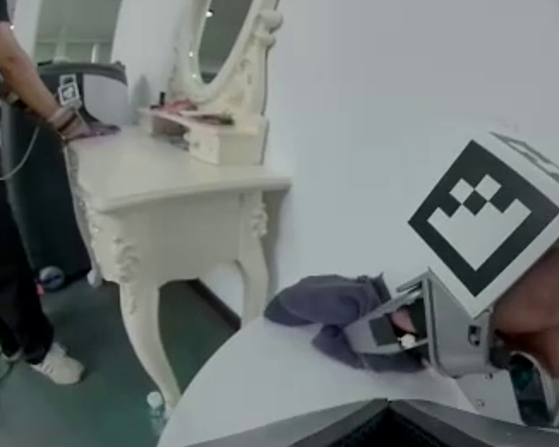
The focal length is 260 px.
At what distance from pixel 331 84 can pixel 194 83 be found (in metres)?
0.661

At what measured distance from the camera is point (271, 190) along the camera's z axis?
2.682ft

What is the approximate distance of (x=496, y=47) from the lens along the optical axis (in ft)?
1.047

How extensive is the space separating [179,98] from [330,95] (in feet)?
2.407

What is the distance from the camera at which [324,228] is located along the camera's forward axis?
0.676m

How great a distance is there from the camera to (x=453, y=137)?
1.320 ft

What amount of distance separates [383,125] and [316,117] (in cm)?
19.1

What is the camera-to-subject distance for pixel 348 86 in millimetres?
565

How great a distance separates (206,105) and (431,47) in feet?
2.458

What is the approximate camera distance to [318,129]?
25.56 inches

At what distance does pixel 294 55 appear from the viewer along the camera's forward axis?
26.81 inches

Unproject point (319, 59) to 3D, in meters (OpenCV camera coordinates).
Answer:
(0.072, -0.407, 0.618)

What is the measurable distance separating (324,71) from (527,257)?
2.173ft

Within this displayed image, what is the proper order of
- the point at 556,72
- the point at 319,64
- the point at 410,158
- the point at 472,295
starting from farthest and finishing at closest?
the point at 319,64
the point at 410,158
the point at 556,72
the point at 472,295

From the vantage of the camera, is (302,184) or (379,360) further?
(302,184)

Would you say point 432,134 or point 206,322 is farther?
point 206,322

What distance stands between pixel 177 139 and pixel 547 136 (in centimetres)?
107.1

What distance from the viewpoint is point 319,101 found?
2.083 feet

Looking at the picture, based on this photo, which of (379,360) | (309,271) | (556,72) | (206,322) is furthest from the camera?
(206,322)

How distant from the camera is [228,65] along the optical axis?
817 mm

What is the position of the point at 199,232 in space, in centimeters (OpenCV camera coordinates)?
(-19.6, 1.8, 67.8)

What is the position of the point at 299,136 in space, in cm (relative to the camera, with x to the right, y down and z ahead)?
(4.3, -23.0, 70.2)

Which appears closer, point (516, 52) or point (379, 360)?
point (379, 360)
